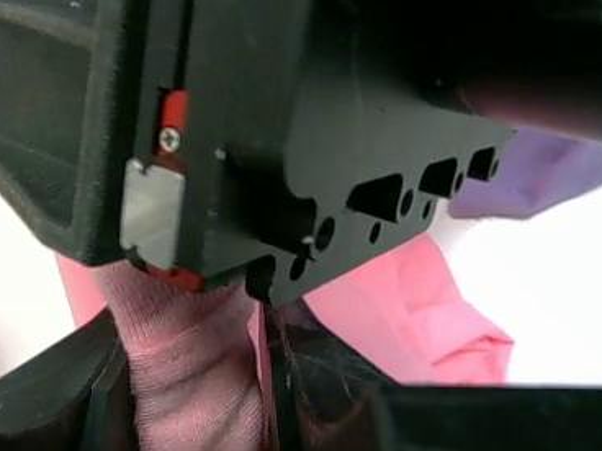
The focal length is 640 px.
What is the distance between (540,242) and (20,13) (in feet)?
1.105

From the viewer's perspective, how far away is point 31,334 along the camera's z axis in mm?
436

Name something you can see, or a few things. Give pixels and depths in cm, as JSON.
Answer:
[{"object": "fabric", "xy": [197, 386], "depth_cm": 10.0}]

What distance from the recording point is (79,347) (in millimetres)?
94

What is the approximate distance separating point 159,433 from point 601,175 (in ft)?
1.086

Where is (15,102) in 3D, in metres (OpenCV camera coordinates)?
(-0.042, -0.018, 0.090)

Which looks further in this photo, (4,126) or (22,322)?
(22,322)

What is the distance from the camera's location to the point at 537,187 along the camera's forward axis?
0.364 metres

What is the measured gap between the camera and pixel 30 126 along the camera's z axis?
0.089 metres

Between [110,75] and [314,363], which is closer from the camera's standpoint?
[110,75]

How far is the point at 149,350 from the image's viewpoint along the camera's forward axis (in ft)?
0.311

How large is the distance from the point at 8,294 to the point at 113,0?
1.437ft

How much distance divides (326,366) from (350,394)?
0.44 inches

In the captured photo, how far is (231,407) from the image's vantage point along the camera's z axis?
0.337 ft

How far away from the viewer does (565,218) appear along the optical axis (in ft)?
1.220

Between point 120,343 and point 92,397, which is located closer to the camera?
point 92,397

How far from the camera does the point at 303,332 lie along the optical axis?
103mm

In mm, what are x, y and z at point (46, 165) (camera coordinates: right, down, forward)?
(-36, -8, 87)
